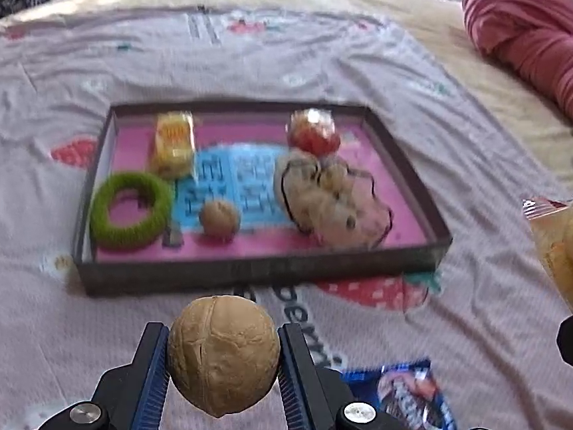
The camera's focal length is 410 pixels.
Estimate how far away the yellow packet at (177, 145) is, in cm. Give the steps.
Real span ~ 4.2 cm
Edge pixels: (153, 142), (195, 148)
Span in the image = sqrt((195 - 153)**2 + (148 - 142)**2) = 42 px
Depth = focal length * real span / span in the image = 410 * 4.2 / 42 = 41.0 cm
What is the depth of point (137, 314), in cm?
28.6
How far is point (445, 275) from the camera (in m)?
0.32
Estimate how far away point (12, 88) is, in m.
0.52
